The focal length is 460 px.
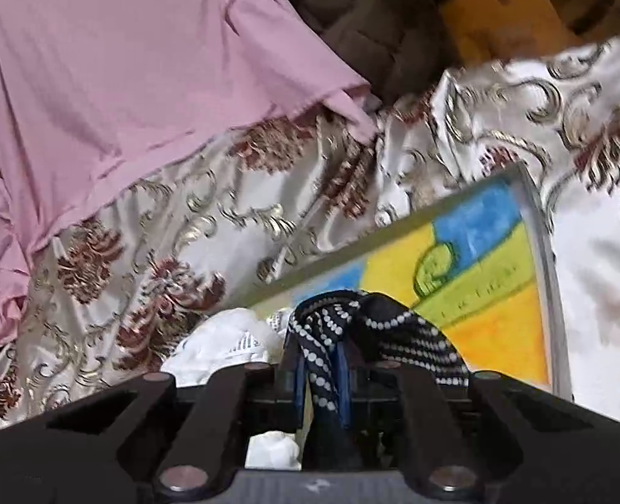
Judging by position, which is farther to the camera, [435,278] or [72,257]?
[72,257]

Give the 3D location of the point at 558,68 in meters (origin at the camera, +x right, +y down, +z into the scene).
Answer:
(0.202, -0.148, 0.312)

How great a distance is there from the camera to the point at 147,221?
0.680 metres

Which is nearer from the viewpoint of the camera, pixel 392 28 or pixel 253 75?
pixel 392 28

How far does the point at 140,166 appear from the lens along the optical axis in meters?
0.770

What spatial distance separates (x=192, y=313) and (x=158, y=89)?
2.058 ft

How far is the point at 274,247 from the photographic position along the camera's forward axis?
55.8 centimetres

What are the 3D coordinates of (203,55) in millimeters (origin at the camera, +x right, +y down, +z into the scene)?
(-241, -437, 937)

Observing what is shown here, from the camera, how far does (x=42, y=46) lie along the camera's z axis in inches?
35.19

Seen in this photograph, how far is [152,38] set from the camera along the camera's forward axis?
91.9cm

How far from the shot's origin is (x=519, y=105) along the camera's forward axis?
0.336 meters

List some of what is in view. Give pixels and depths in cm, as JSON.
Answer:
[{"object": "black white-dotted cloth", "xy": [350, 336], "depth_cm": 13.3}]

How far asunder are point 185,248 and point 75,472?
21.80 inches

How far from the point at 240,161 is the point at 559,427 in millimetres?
609

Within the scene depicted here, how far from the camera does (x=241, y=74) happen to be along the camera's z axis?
0.922 m

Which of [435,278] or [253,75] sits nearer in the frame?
[435,278]

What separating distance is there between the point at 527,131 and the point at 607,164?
0.419 feet

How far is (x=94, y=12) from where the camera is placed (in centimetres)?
89.1
